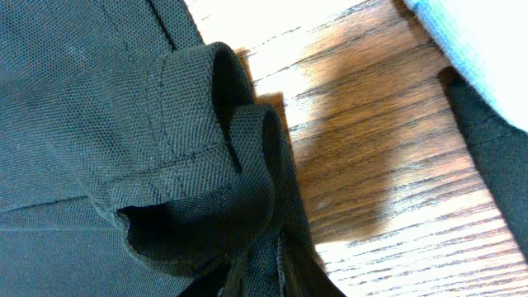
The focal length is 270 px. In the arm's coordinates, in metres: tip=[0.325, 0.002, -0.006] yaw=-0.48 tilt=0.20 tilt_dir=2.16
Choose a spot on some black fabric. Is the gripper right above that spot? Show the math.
Black fabric: pixel (496, 140)
Where the gripper would land: (261, 245)
Gap right in the picture ≈ 0.063 m
Gap up in the picture ≈ 0.043 m
Picture right, in the arm's axes = (cos(yaw), sin(yaw)) = (cos(-0.48), sin(-0.48)) = (0.887, -0.462)
Picture up, in the arm's axes = (-sin(yaw), cos(yaw)) = (0.462, 0.887)
Move = gap right · picture right + gap up · picture up = 0.063 · (0.887, -0.462) + 0.043 · (0.462, 0.887) = (0.076, 0.009) m
Goal = tip + move = (0.325, 0.002) + (0.076, 0.009) = (0.401, 0.011) m
Length of the move = √(0.076² + 0.009²) = 0.077 m
Lined up (within 0.02 m)? 0.077 ≥ 0.02, so no
